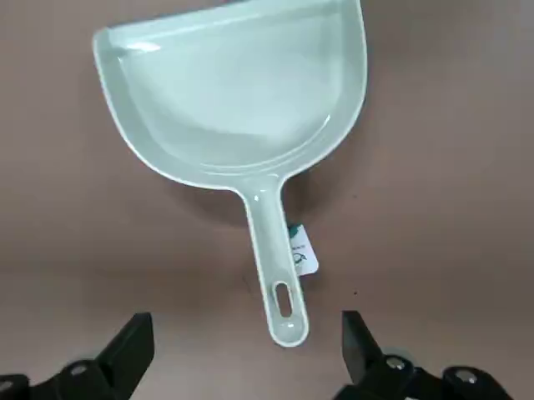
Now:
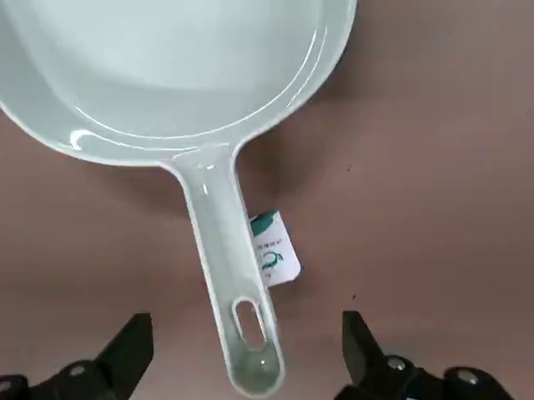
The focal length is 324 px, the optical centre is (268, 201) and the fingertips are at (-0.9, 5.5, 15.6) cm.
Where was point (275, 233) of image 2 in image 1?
[300, 240]
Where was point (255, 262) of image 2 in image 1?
[291, 257]
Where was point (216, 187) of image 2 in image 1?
[267, 204]
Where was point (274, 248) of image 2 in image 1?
[300, 251]
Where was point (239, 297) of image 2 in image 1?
[277, 281]
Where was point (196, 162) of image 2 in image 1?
[253, 186]
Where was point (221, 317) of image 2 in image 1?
[266, 292]
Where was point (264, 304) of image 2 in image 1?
[296, 286]
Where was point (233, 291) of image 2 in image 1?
[274, 276]
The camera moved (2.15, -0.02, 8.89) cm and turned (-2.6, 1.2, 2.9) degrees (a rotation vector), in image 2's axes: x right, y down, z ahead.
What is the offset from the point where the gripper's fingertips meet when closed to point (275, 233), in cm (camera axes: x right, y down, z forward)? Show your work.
In image 1: (300, 240)
Lens distortion: small
Corrected for the turn = (300, 240) rotated by (2.6, -1.2, -2.9) degrees = (295, 224)
Shift in x = 295 − 275 = 20 px
Pixels from centre = 295 − 268 = 27 px
Depth = (focal length × move right − pixels from centre × move ahead) ÷ shift = (324 × 2.15 − 27 × 8.89) ÷ 20 = (696.6 − 240.03) ÷ 20 = 456.57 ÷ 20 = 22.8 cm
Right of the camera = (x − centre x) × depth ÷ focal length = (275 − 268) × 22.8 ÷ 324 = 0.5 cm
Down from the camera = (y − centre y) × depth ÷ focal length = (233 − 201) × 22.8 ÷ 324 = 2.3 cm
Offset = (right, down, depth) − fingertips = (0.5, 2.3, 22.8) − (-0.9, 5.5, 15.6) = (1.4, -3.2, 7.2) cm
Would the fingertips close on that exact spot? no
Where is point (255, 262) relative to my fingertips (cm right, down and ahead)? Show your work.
In image 1: (291, 257)
Lens distortion: small
Corrected for the turn = (291, 257) rotated by (2.6, -1.2, -2.9) degrees = (286, 241)
Shift in x = 286 − 255 = 31 px
Pixels from centre = 286 − 268 = 18 px
Depth = (focal length × move right − pixels from centre × move ahead) ÷ shift = (324 × 2.15 − 18 × 8.89) ÷ 31 = (696.6 − 160.02) ÷ 31 = 536.58 ÷ 31 = 17.3 cm
Right of the camera = (x − centre x) × depth ÷ focal length = (255 − 268) × 17.3 ÷ 324 = -0.7 cm
Down from the camera = (y − centre y) × depth ÷ focal length = (262 − 201) × 17.3 ÷ 324 = 3.3 cm
Offset = (right, down, depth) − fingertips = (-0.7, 3.3, 17.3) − (-0.9, 5.5, 15.6) = (0.2, -2.2, 1.7) cm
Would the fingertips close on that exact spot? no
